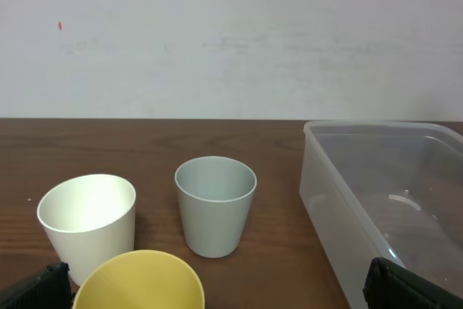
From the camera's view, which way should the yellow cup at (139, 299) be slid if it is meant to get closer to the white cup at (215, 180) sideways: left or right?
right
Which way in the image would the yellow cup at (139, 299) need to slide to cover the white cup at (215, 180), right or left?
right
